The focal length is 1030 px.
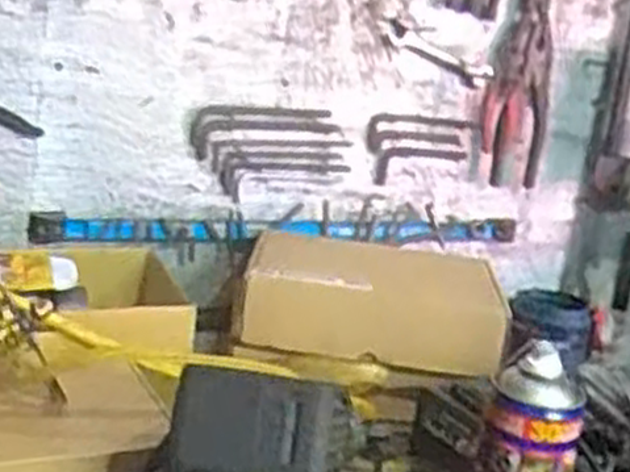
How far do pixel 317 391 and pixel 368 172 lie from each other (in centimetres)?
64.1

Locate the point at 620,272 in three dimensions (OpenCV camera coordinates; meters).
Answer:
(0.451, 0.054, 1.537)

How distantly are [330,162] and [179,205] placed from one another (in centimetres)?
19.4

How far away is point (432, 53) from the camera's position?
4.200 feet

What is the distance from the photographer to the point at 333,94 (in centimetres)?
123.4

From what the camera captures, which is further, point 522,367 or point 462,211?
point 462,211

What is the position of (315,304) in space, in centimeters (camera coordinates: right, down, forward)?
(0.0, 7.1, 107.4)

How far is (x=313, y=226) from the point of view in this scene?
1270mm

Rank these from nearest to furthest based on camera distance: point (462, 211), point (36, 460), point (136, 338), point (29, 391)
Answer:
point (36, 460) < point (29, 391) < point (136, 338) < point (462, 211)

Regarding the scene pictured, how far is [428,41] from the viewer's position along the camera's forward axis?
1269mm

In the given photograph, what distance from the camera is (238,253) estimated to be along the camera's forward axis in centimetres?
124.5

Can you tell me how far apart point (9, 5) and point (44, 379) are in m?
0.435

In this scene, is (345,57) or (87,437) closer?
(87,437)

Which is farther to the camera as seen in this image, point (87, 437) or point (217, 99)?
point (217, 99)

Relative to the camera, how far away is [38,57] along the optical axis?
3.620 ft

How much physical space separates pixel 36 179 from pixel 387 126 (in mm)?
433

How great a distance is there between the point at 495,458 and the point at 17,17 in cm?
70.2

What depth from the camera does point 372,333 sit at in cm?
111.9

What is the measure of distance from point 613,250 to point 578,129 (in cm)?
21.4

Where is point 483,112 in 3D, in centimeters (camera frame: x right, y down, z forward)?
(21.5, -15.8, 132.2)

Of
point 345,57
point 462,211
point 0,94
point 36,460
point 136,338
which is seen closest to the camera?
point 36,460

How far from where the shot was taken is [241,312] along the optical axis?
108.5cm

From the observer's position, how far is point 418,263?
45.60 inches
